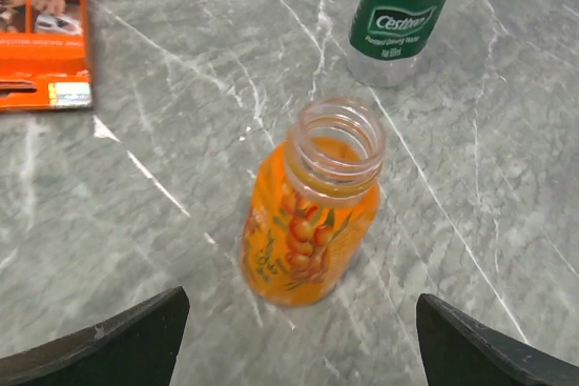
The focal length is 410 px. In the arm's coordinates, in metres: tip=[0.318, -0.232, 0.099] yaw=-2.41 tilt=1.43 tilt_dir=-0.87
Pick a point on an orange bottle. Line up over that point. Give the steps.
Orange bottle: at (313, 204)
Where the gripper would land: (270, 368)
Offset right in the image ≈ 0.003 m
Offset up in the image ≈ 0.041 m
Image right, in the arm's axes = (cos(yaw), sin(yaw)) = (cos(-2.41), sin(-2.41)) = (-0.744, -0.668)
Image up, in the arm's axes = (-sin(yaw), cos(yaw)) = (0.668, -0.744)
Move = offset right × image right + offset up × image up = 0.003 × (-0.744, -0.668) + 0.041 × (0.668, -0.744) = (0.025, -0.033) m
Target = tip + move = (0.318, -0.232) + (0.025, -0.033) = (0.343, -0.265) m
Distance to move = √(0.025² + (-0.033)²) = 0.041 m
Lined up before moving (within 0.02 m)? 0.041 ≥ 0.02, so no
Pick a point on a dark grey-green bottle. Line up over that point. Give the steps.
Dark grey-green bottle: at (391, 29)
Where the gripper would land: (270, 368)
Offset right in the image ≈ 0.063 m
Offset up in the image ≈ 0.232 m
Image right, in the arm's axes = (cos(yaw), sin(yaw)) = (cos(-2.41), sin(-2.41)) = (-0.744, -0.668)
Image up, in the arm's axes = (-sin(yaw), cos(yaw)) = (0.668, -0.744)
Move = offset right × image right + offset up × image up = 0.063 × (-0.744, -0.668) + 0.232 × (0.668, -0.744) = (0.108, -0.215) m
Target = tip + move = (0.318, -0.232) + (0.108, -0.215) = (0.426, -0.447) m
Distance to move = √(0.108² + (-0.215)²) = 0.241 m
Lined up before moving (within 0.02 m)? 0.241 ≥ 0.02, so no
